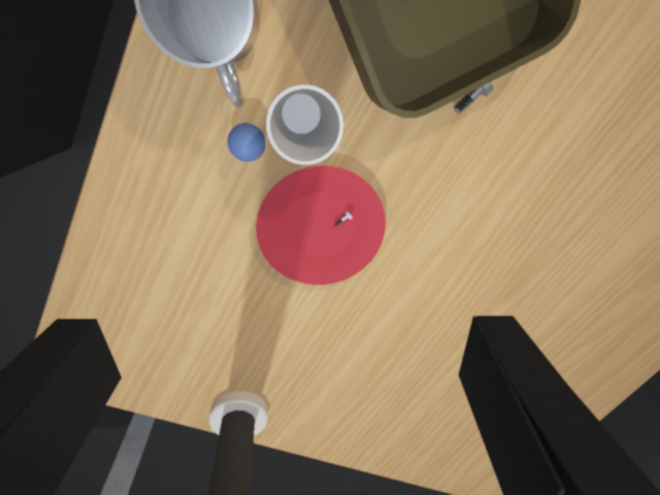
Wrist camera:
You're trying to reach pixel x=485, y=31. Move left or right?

In this image, pixel x=485, y=31 sits on the gripper's right.

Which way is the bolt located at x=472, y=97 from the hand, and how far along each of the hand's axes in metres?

Your fingertips get to the bolt located at x=472, y=97 if you move the hand 0.166 metres to the right, 0.000 metres up and 0.360 metres forward.

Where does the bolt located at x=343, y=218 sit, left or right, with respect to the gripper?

With the gripper as reference, the bolt located at x=343, y=218 sits to the right.

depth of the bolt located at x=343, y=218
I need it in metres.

The bolt located at x=343, y=218 lies at roughly 0.452 metres from the camera.

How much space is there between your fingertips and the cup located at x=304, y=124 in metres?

The separation between the fingertips and the cup located at x=304, y=124 measures 0.354 metres.

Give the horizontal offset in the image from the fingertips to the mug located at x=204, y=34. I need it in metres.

Measured sideways from the fingers, the position of the mug located at x=204, y=34 is 0.109 metres to the left.

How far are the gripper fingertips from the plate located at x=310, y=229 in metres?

The Euclidean distance from the gripper fingertips to the plate is 0.376 metres.

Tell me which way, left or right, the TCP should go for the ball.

Compared with the jaws, the ball is off to the left.

